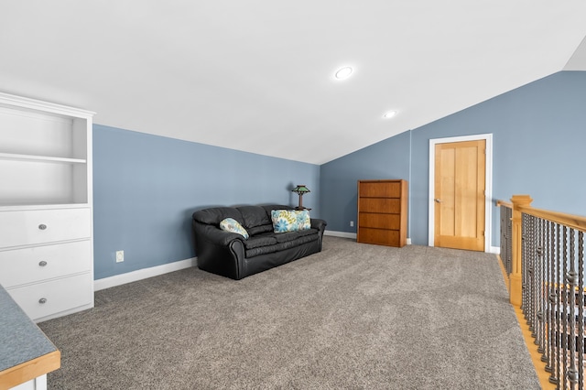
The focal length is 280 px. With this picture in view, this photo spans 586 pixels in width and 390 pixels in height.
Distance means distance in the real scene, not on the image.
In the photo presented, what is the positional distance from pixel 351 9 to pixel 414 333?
2570mm

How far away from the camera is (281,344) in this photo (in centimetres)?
187

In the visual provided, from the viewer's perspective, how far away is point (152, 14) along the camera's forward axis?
1864 millimetres

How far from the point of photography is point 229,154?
437 centimetres

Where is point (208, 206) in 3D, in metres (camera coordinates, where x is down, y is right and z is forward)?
(0.17, -1.24, 4.04)

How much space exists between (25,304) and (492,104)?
21.4 ft

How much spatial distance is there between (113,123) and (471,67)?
14.2 ft

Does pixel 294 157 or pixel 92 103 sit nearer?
pixel 92 103

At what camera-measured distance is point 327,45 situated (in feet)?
8.46

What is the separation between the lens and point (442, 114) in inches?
199

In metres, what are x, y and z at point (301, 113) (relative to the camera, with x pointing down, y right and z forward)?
(-1.14, 0.12, 3.90)

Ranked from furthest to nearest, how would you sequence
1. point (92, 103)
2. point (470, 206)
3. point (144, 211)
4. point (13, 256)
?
point (470, 206)
point (144, 211)
point (92, 103)
point (13, 256)

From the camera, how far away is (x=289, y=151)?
5.24 m

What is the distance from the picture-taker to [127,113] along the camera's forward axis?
9.35ft

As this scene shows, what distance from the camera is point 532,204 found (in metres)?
4.56

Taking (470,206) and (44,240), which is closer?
(44,240)

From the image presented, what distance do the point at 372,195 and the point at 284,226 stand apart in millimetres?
2029

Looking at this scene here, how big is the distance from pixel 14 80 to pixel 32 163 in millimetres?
725

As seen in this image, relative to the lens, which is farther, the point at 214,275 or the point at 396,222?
the point at 396,222

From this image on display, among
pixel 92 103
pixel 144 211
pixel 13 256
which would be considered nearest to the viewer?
pixel 13 256

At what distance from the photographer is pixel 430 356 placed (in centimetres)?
176

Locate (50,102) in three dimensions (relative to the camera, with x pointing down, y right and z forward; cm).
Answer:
(-77, -203, 232)

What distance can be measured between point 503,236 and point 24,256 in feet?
18.2
